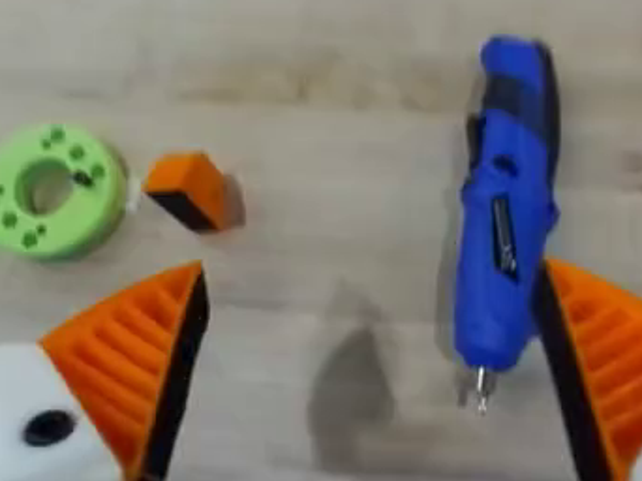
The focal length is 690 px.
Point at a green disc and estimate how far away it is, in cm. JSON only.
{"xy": [53, 177], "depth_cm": 44.5}
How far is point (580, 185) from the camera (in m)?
0.424
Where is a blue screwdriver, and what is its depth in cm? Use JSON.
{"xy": [507, 196], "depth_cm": 38.2}
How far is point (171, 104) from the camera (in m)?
0.456
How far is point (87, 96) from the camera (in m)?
0.462
